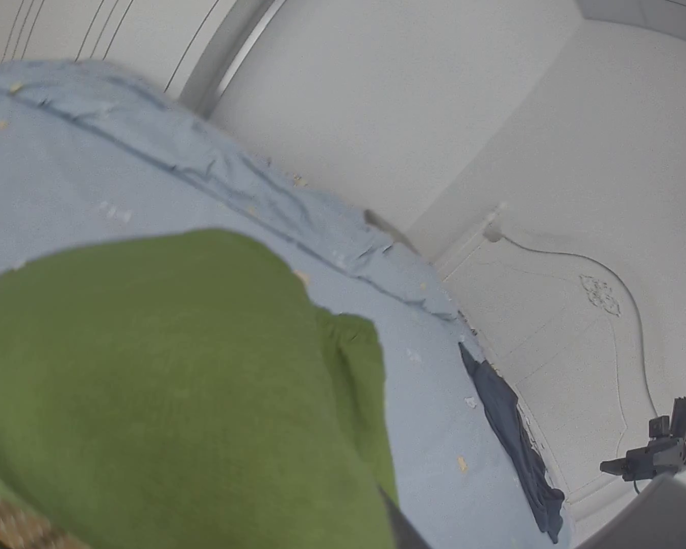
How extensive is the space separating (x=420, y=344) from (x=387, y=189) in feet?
4.348

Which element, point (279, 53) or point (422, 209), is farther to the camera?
point (422, 209)

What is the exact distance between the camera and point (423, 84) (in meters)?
1.376

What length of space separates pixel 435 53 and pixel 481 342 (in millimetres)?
1613

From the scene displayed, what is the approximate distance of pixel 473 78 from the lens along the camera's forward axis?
1407 millimetres

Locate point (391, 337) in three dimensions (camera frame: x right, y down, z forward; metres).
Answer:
(0.107, 0.135, 0.562)

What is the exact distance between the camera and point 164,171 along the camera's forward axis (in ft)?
1.323

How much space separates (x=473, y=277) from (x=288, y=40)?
1561 millimetres

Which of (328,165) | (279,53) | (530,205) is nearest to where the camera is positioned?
(279,53)

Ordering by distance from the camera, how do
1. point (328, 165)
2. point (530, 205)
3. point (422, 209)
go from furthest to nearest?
point (422, 209)
point (328, 165)
point (530, 205)

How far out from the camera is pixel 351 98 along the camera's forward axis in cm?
133.7

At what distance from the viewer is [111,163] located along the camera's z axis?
1.012 ft

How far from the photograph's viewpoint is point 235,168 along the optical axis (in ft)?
1.703

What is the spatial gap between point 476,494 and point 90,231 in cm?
70.2

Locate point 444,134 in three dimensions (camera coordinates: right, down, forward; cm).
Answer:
(69.0, -91.4, 160.0)

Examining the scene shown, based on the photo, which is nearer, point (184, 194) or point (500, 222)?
point (184, 194)

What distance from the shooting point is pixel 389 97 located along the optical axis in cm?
138.3

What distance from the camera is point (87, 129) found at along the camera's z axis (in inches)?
12.36

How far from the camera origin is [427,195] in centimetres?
185.7

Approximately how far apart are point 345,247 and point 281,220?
0.586 ft

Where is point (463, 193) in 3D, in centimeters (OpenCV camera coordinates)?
(81.9, -53.9, 169.7)

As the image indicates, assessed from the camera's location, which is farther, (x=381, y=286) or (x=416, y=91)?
(x=416, y=91)

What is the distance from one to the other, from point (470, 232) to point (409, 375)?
122.7 centimetres
